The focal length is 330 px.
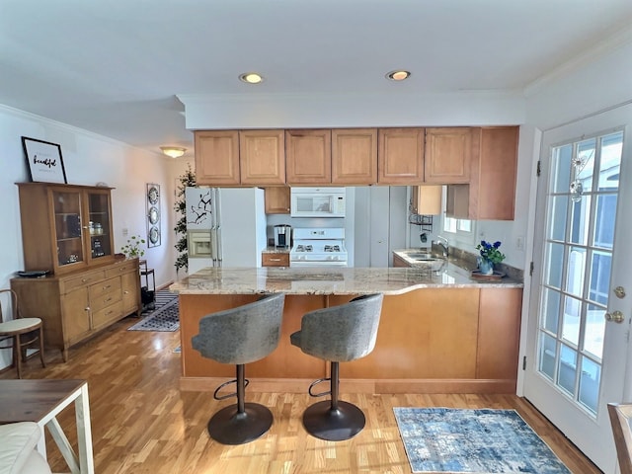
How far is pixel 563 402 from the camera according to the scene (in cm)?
215

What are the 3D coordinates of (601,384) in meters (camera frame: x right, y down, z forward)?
(1.57, 0.81, 1.83)

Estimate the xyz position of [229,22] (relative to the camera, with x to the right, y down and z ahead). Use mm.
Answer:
(-420, -1043, 1626)

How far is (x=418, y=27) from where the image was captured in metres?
1.68

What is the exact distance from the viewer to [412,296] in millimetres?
2600

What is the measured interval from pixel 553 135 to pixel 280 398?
2732 mm

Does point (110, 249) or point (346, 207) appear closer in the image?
point (110, 249)

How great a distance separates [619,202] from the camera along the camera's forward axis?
5.71 feet

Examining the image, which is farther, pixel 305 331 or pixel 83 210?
pixel 83 210

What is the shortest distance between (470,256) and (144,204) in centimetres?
489

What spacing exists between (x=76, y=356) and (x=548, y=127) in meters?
4.61

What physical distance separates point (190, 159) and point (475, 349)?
5.56 m

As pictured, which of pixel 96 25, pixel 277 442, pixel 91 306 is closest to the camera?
pixel 96 25

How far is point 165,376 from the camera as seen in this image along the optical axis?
9.70 ft

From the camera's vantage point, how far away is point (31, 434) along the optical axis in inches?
46.6

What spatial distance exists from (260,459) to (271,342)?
0.67m

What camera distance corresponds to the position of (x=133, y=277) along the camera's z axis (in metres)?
4.41

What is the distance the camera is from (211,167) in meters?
2.84

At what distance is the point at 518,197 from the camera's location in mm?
2668

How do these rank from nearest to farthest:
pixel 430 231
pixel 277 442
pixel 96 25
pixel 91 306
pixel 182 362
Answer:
pixel 96 25 < pixel 277 442 < pixel 182 362 < pixel 91 306 < pixel 430 231

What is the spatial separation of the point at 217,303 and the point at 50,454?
4.24 feet

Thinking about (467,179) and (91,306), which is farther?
(91,306)

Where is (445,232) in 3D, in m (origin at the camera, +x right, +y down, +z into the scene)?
(1.61, -0.06, 4.15)
